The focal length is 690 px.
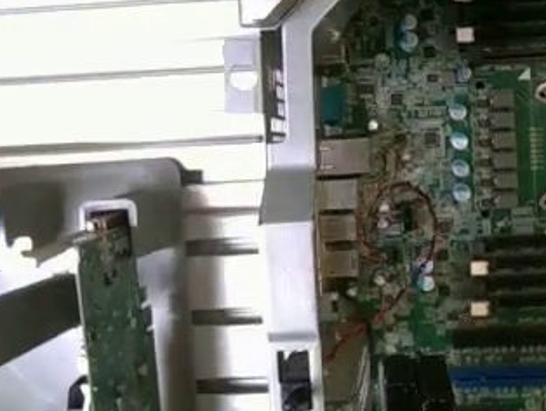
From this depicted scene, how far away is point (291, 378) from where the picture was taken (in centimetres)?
21.4

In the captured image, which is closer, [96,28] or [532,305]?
[532,305]

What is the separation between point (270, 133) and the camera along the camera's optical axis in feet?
0.74

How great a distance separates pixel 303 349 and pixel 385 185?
6.17 inches

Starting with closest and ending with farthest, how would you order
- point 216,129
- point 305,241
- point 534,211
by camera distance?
1. point 305,241
2. point 534,211
3. point 216,129

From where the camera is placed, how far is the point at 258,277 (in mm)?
388

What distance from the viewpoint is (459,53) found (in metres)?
0.34

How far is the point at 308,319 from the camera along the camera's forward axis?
0.21 m

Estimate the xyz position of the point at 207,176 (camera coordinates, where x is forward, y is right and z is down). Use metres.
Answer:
(0.389, -0.035, -0.016)

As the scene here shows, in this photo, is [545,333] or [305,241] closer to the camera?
[305,241]

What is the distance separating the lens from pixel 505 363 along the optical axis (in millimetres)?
346

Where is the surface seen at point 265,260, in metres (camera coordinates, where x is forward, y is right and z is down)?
(0.212, -0.002, 0.017)

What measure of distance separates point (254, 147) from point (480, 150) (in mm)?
123

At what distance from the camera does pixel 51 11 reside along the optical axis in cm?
40.1

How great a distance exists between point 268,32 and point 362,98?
13.6cm

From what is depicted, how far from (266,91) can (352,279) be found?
15.6 centimetres

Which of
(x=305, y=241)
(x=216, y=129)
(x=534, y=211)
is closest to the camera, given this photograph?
(x=305, y=241)

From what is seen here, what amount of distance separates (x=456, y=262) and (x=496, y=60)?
105 millimetres

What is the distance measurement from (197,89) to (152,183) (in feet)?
0.19

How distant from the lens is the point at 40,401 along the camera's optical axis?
406mm

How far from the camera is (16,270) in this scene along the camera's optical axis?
1.321 feet

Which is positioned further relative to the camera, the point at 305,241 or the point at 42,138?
the point at 42,138

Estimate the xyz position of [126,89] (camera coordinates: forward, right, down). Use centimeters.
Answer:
(39.5, -8.1, -6.5)
